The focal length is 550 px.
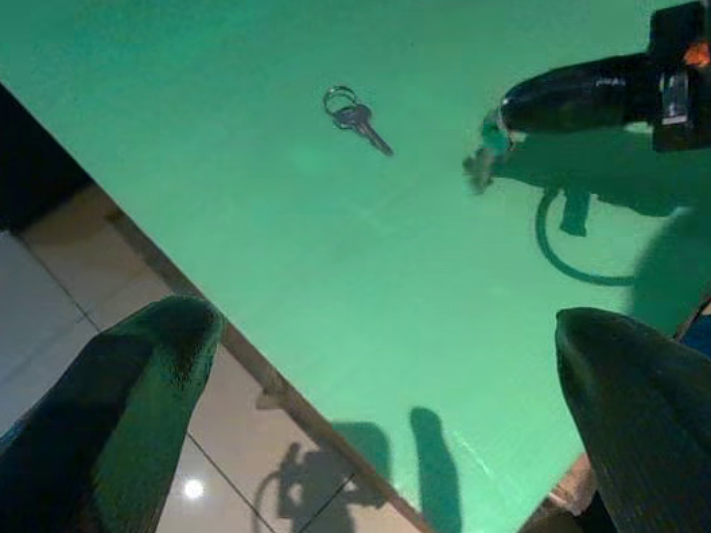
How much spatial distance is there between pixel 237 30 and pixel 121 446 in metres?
0.422

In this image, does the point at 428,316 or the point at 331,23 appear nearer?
the point at 428,316

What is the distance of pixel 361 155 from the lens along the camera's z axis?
13.72 inches

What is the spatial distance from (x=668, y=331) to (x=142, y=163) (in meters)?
0.320

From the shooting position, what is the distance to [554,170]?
0.339 meters

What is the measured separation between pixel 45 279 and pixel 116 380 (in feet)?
3.175

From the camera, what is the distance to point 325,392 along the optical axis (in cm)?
26.5

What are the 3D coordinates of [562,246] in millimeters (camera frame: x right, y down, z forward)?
(115, -10, 308)

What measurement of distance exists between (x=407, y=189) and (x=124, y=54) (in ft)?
0.825

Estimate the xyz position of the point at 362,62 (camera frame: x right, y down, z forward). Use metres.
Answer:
(0.006, -0.147, 0.399)

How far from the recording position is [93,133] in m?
0.365

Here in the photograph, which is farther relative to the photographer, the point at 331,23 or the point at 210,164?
the point at 331,23

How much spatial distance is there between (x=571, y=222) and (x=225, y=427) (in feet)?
1.991

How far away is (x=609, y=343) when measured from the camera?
0.084m

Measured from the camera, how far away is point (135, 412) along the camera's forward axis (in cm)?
6.7

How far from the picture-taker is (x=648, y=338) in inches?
3.16

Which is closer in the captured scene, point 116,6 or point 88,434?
point 88,434

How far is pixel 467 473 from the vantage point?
24.4cm

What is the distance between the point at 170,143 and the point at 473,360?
0.237 meters

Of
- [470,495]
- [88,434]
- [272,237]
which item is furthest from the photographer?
[272,237]

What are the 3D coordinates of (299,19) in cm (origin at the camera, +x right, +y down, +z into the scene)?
(-4.4, -19.4, 43.2)

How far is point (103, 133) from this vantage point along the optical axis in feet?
1.198

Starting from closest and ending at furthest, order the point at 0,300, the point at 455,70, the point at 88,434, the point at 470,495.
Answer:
the point at 88,434, the point at 470,495, the point at 455,70, the point at 0,300
